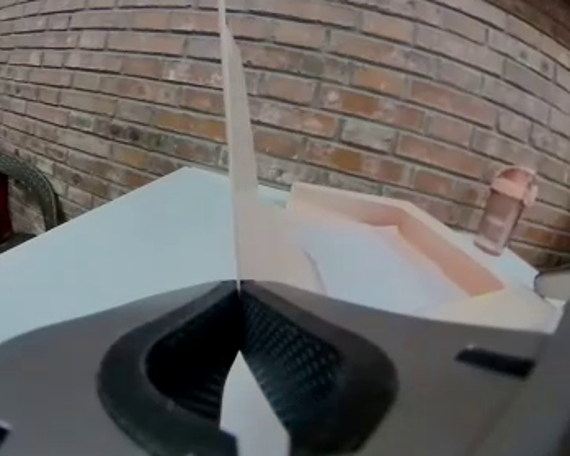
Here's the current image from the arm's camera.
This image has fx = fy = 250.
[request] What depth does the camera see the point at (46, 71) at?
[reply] Approximately 16.3 inches.
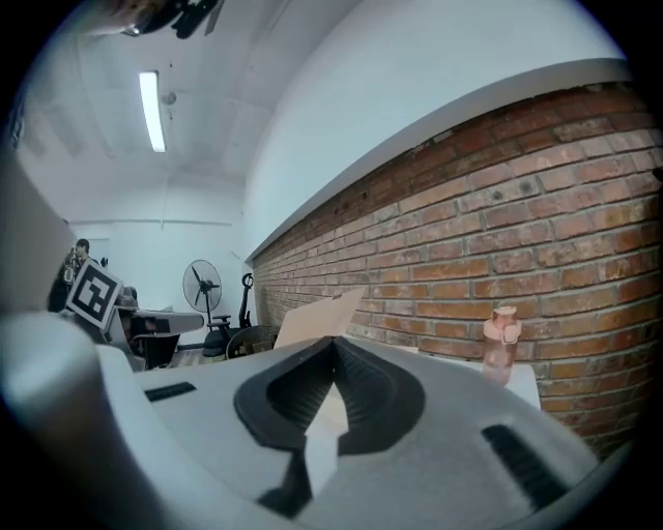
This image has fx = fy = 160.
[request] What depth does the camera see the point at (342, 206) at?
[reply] Approximately 29.4 inches.
